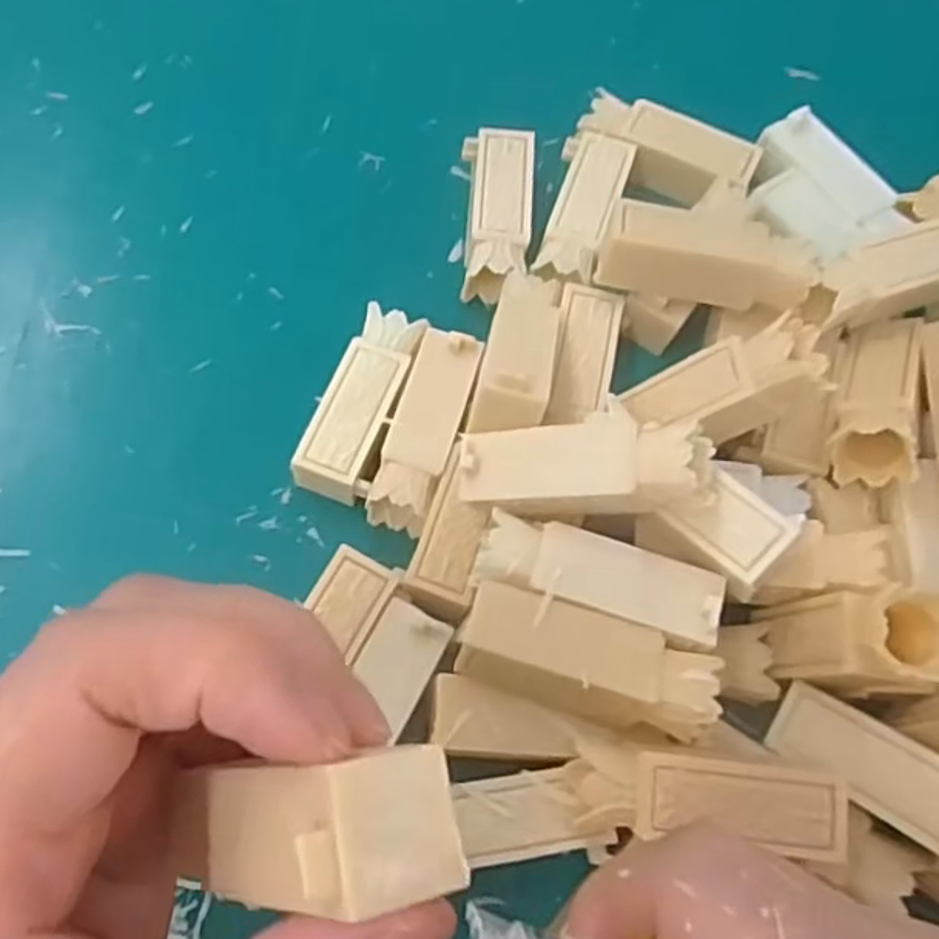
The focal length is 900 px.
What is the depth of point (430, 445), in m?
0.265
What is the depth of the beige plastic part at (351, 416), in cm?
27.9
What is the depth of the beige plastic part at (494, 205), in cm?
30.8
